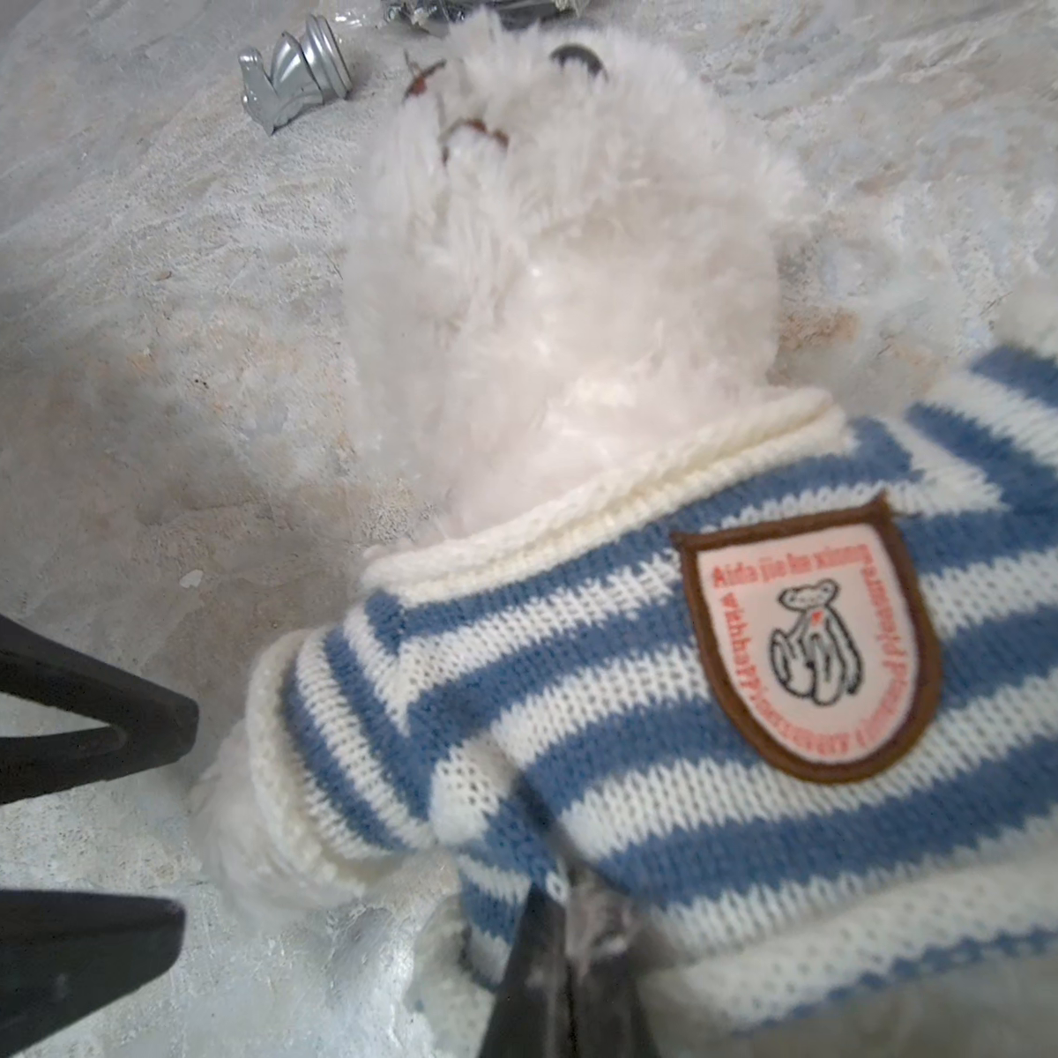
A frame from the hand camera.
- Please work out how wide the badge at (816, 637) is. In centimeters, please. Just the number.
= 3.1
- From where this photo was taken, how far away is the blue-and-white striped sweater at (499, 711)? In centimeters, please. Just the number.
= 9.7
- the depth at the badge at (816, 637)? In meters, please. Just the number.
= 0.084
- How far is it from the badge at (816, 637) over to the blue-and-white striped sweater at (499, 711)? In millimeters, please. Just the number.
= 49
